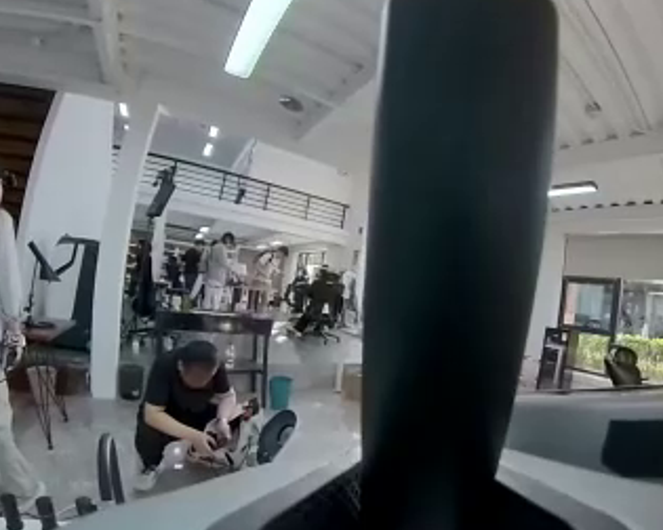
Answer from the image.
Question: Depth of the surface at (278, 9) from the viewer?
(A) 5 feet
(B) 3 feet
(C) 13 feet
(D) 8 feet
Answer: A

Question: I need the depth offset of the surface at (567, 242) relative to the surface at (194, 463), please.
(A) 4 feet
(B) 8 feet
Answer: B

Question: Could you figure out which of the surface at (148, 173) and the surface at (234, 364) is farther away?
(A) the surface at (148, 173)
(B) the surface at (234, 364)
Answer: A

Question: Find the distance between the surface at (192, 66) and the camera.
(A) 8 feet
(B) 4 feet
(C) 39 feet
(D) 18 feet
Answer: A

